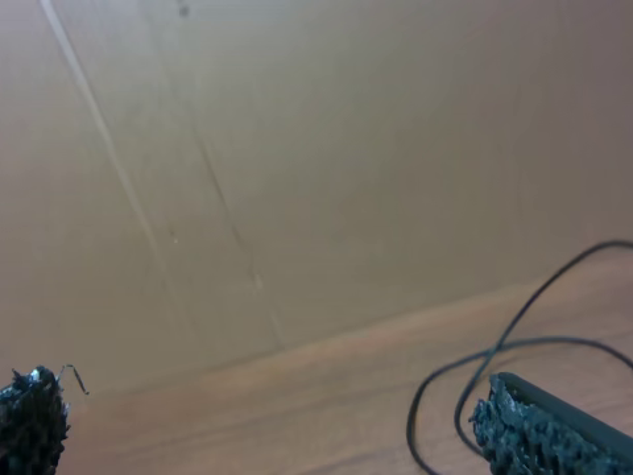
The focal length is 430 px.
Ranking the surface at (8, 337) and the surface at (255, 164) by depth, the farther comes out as the surface at (8, 337).
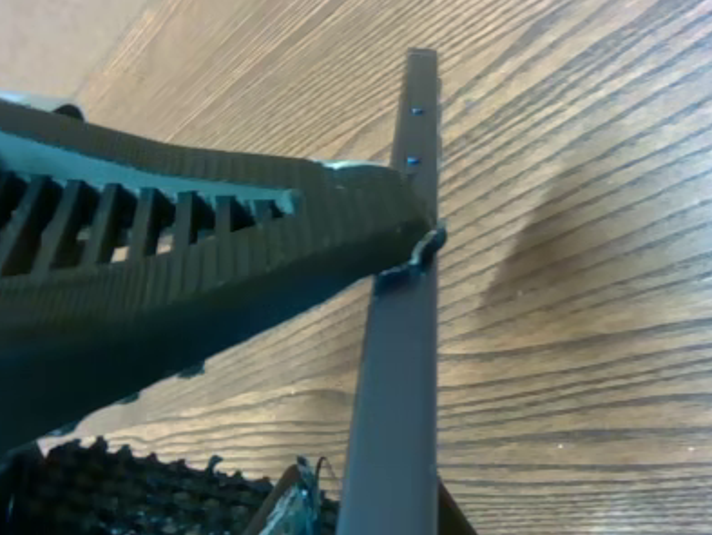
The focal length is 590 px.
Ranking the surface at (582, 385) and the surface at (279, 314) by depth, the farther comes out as the surface at (582, 385).
